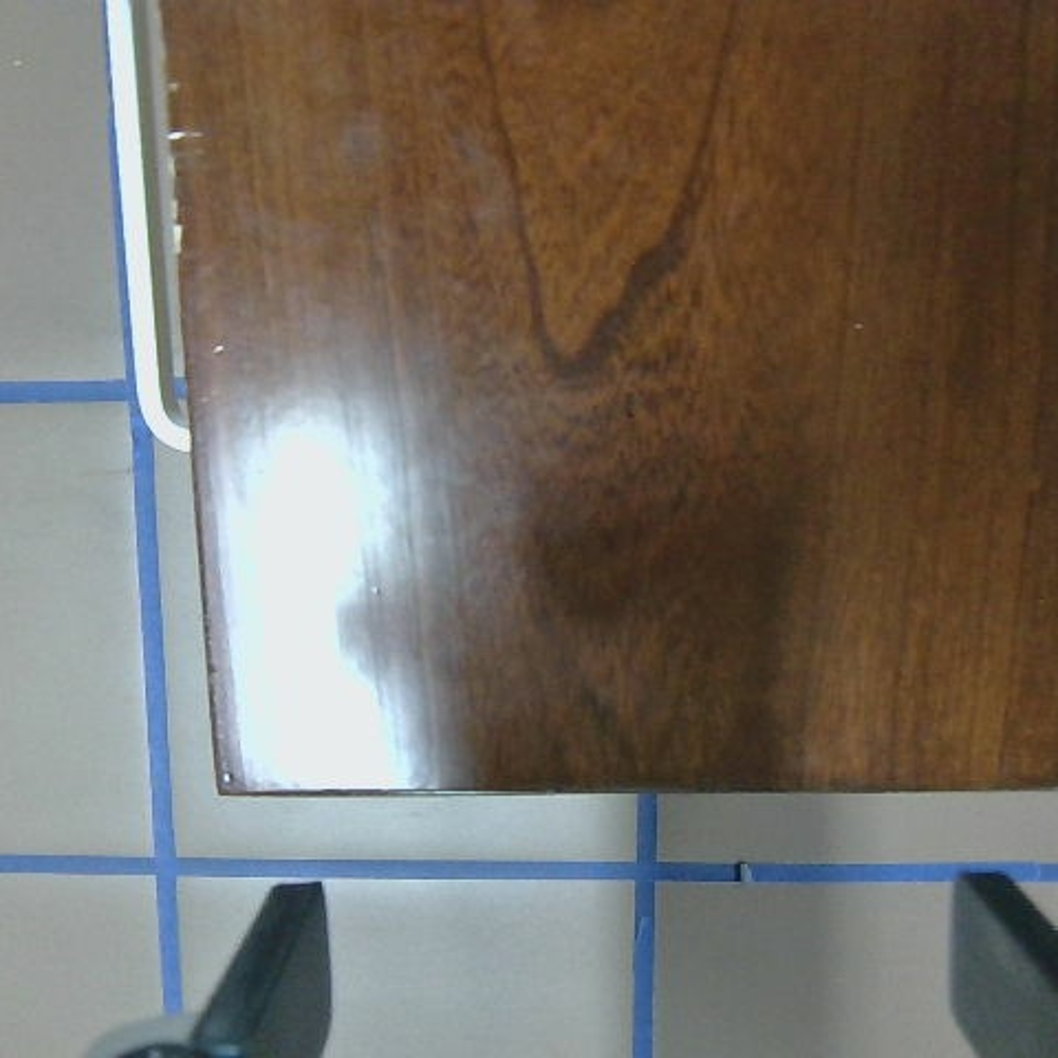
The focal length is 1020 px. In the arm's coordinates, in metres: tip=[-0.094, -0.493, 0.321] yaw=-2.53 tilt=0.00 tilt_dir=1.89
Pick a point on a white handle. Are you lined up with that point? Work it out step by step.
White handle: pixel (137, 186)
Where the gripper would land: (602, 692)
Offset right in the picture ≈ -0.139 m
Offset up in the picture ≈ 0.147 m
Picture right, in the arm's axes = (cos(yaw), sin(yaw)) = (cos(-2.53), sin(-2.53)) = (-0.819, -0.574)
Picture up, in the arm's axes = (-sin(yaw), cos(yaw)) = (0.574, -0.819)
Move = offset right × picture right + offset up × picture up = -0.139 × (-0.819, -0.574) + 0.147 × (0.574, -0.819) = (0.198, -0.041) m
New position = tip + move = (-0.094, -0.493) + (0.198, -0.041) = (0.104, -0.534) m
Length of the move = √(0.198² + (-0.041)²) = 0.202 m
Lined up (within 0.02 m)? 0.202 ≥ 0.02, so no
